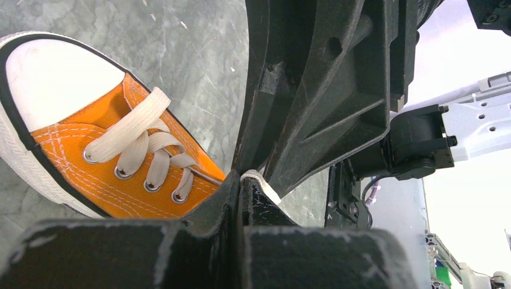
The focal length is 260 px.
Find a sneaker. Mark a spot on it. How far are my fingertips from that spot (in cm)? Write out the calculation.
Where the fingertips would meet: at (244, 176), depth ≈ 14.9 cm
Sneaker: at (90, 145), depth ≈ 12.4 cm
Forward = object depth − fingertip depth = 12.4 − 14.9 = -2.5 cm
Right of the fingertips ≈ -7.3 cm
Down from the fingertips ≈ -1.8 cm
Straight-line distance = √(forward² + right² + down²) = √((-2.5)² + (-7.3)² + (-1.8)²) = 7.9 cm
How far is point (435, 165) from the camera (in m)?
0.335
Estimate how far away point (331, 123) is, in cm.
13.0
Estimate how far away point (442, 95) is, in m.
0.623
